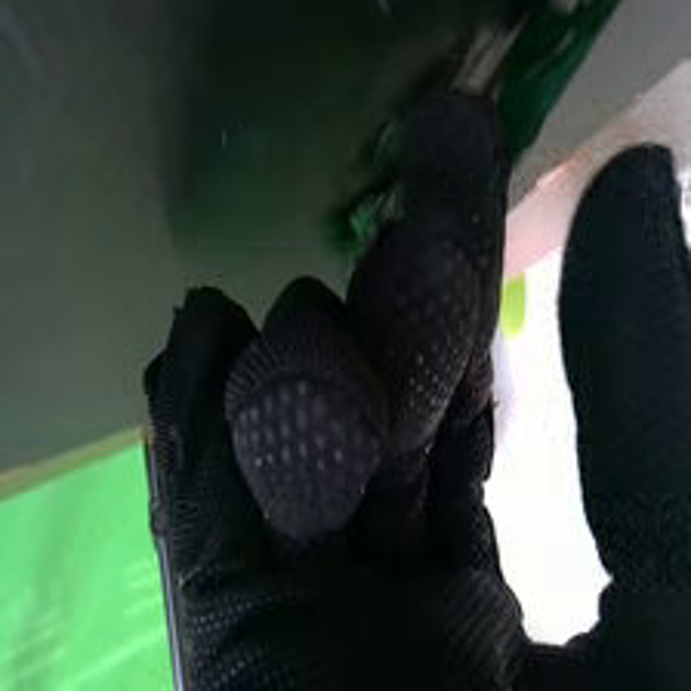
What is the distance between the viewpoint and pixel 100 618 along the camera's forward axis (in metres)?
0.940

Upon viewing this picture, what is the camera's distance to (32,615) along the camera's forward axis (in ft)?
2.994

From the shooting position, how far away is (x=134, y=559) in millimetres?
984

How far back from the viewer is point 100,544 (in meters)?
0.968
